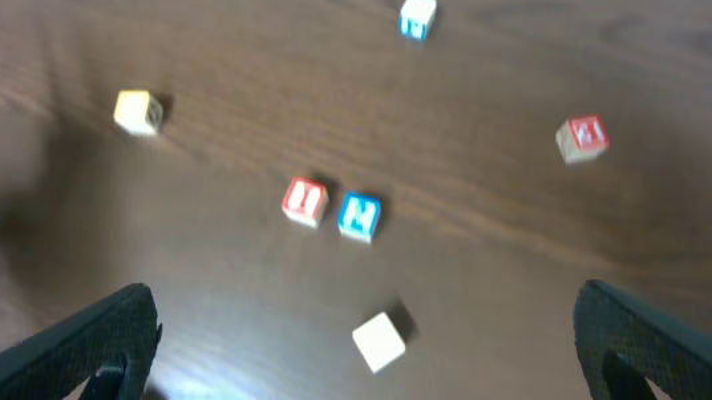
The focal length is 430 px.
<question>Along the line the hand is pointing, how far ahead of the fingertips does the yellow cube at column 137, row 108 lie?</question>
<answer>12.7 inches from the fingertips.</answer>
<question>How much do the fingers need to go left or right to get in line with the yellow cube at column 137, row 108?</question>
<answer>Best guess: 8.5 inches to the left.</answer>
